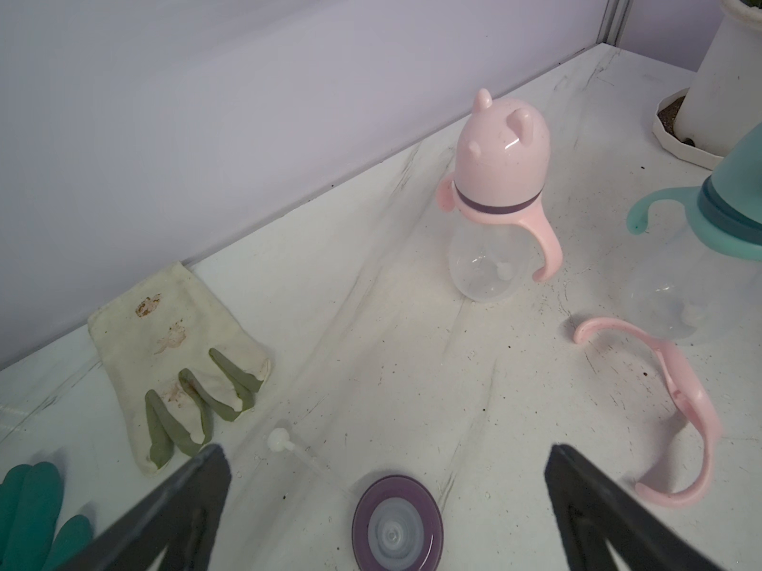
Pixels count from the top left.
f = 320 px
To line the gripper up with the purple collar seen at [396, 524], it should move 0.3 cm right and 16.0 cm down.
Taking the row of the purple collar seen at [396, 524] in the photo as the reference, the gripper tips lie above it.
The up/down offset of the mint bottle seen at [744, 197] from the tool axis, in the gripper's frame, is 4.4 cm up.
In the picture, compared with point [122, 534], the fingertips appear higher.
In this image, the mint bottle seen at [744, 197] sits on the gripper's right.
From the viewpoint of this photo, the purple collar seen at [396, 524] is 22.9 cm away.
